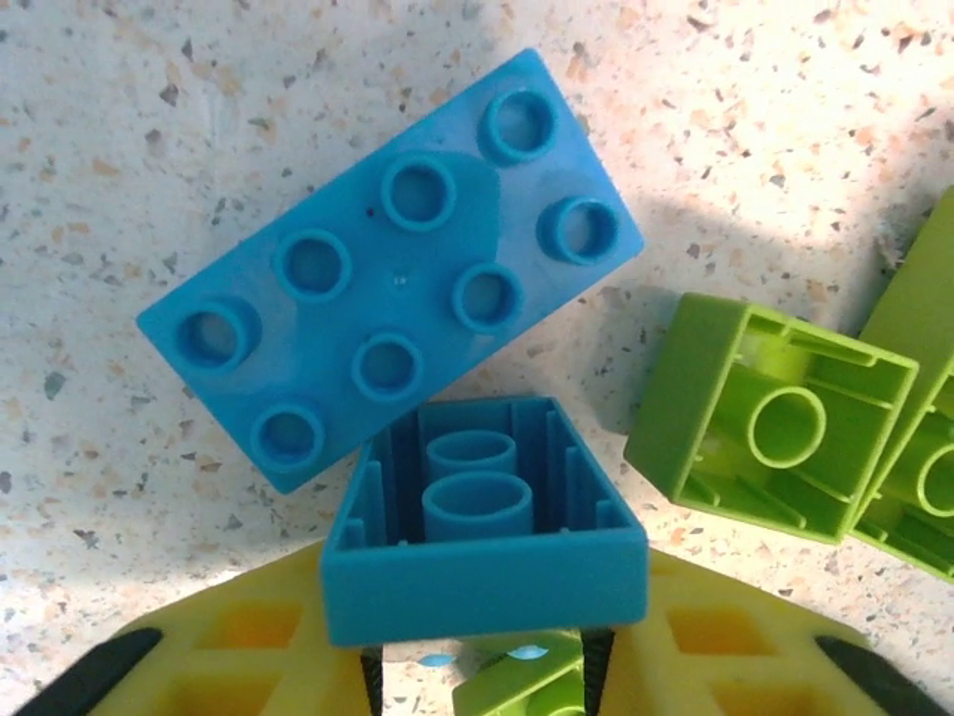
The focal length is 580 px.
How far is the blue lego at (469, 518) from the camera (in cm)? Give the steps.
True size ~ 3.1 cm
Edges: (332, 530), (624, 505)
Apparent size = sqrt((624 - 332)**2 + (530 - 505)**2) = 293 px
Distance = focal length * true size / apparent size = 580 * 3.1 / 293 = 6.1 cm
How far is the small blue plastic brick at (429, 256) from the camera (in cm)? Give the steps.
True size ~ 6.2 cm
Edges: (208, 408), (589, 146)
Apparent size = sqrt((589 - 208)**2 + (408 - 146)**2) = 462 px
Distance = focal length * true size / apparent size = 580 * 6.2 / 462 = 7.8 cm
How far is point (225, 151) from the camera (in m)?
0.09
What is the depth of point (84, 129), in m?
0.09
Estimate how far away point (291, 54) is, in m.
0.09
